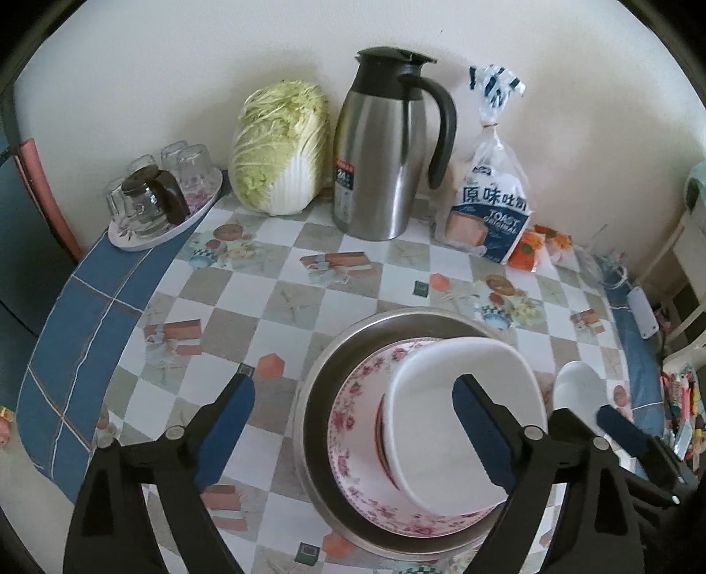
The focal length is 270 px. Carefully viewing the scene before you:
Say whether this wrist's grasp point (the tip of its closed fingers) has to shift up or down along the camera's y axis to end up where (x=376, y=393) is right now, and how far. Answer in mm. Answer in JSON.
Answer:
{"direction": "down", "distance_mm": 45}

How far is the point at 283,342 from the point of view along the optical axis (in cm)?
29.7

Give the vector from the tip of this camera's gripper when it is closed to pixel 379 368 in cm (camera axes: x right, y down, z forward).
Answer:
(2.5, 2.3, 10.6)

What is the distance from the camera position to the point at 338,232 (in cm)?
40.8

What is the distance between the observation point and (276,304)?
1.064ft

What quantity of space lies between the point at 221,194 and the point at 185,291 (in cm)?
23.2

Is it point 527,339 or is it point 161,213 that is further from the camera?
point 161,213

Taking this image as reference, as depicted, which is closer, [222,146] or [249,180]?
[249,180]

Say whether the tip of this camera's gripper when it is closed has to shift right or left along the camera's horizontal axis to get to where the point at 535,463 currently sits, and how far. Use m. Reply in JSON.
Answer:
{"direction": "right", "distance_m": 0.051}

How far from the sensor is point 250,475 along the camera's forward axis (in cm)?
21.2

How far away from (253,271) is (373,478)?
0.290m

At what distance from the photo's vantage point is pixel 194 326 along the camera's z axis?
297 mm

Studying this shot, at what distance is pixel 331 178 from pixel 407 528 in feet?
1.523

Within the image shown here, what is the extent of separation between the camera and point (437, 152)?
0.839ft

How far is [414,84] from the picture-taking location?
0.221 metres

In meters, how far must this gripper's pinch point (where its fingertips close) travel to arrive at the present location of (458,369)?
0.088

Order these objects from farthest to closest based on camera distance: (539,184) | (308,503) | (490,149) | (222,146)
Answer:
(222,146) > (539,184) > (490,149) > (308,503)

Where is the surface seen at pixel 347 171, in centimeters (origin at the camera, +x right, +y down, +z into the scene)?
(-0.6, -17.1, 32.4)

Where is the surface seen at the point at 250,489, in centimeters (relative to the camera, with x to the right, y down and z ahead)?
(-9.8, 18.0, 20.3)

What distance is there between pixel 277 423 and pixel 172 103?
0.639 m

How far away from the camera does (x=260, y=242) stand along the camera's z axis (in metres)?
0.383

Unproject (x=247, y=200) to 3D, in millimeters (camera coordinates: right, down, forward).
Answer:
(-157, -155, 365)

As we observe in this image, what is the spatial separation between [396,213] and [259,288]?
218 mm

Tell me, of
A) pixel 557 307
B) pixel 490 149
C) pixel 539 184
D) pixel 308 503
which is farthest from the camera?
pixel 539 184

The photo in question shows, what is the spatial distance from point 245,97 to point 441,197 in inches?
15.66

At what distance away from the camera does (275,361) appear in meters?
0.284

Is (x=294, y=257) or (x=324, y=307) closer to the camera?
(x=324, y=307)
